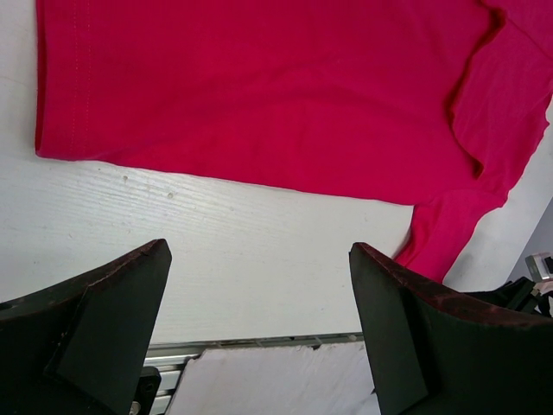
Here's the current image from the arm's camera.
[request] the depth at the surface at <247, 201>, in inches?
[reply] 11.4
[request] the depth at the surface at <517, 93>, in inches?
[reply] 17.8
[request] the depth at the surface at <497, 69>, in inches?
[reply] 16.1
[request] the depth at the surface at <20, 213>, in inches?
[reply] 8.0
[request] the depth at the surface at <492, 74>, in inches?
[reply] 16.0
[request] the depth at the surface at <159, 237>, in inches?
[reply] 10.2
